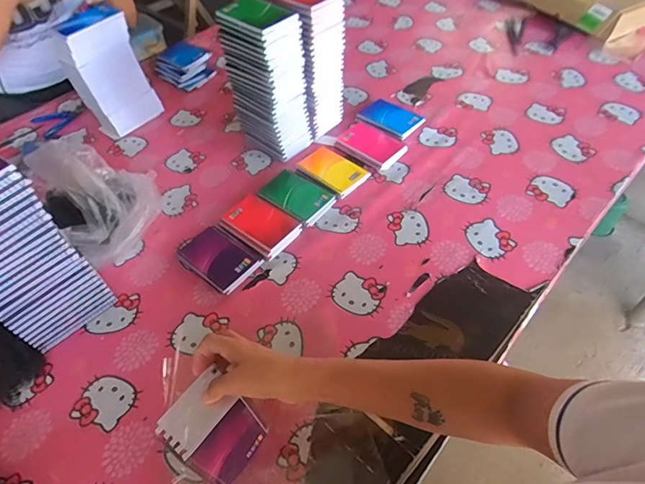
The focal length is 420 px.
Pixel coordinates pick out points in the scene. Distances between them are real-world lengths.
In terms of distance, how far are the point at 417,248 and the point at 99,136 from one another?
0.82 metres

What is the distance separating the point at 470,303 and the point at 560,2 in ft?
3.70

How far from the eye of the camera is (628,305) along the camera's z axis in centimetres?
171.8

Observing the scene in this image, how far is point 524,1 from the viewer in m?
1.32

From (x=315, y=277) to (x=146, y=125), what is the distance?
0.66m

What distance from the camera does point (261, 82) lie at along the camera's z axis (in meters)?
0.79

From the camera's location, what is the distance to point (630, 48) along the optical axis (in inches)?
47.33

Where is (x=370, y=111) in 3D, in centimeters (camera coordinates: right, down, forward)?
(11.1, -30.5, 98.1)

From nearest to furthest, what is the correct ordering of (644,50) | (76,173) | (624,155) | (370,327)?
(370,327) → (76,173) → (624,155) → (644,50)

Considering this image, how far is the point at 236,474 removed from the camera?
52.7cm

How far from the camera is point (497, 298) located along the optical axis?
0.68 m

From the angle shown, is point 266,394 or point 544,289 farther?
point 544,289

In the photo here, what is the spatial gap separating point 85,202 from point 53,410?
33.8 cm

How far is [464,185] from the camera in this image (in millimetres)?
844

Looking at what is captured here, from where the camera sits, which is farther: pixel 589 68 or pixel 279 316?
pixel 589 68

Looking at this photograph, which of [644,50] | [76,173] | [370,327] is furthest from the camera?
[644,50]

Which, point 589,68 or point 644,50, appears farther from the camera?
point 644,50

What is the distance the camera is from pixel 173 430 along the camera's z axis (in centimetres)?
44.5

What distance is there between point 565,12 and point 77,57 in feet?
4.41

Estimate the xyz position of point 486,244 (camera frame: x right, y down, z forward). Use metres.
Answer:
(0.291, 0.004, 0.746)

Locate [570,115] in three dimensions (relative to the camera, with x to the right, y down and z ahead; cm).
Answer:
(56.9, -29.0, 96.6)

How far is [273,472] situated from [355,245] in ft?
1.25

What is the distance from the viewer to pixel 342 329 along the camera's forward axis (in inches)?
25.68
